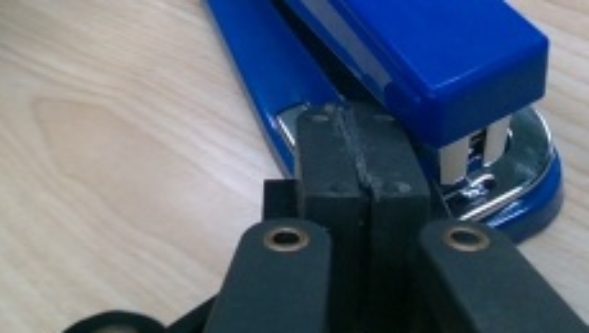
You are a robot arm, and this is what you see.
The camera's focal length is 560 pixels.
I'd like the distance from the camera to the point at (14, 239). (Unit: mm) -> 148 mm
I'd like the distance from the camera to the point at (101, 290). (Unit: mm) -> 136 mm
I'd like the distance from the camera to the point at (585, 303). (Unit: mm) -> 117 mm
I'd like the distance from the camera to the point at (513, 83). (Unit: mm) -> 91 mm
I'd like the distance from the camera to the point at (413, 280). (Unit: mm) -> 75 mm
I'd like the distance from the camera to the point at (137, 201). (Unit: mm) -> 148 mm
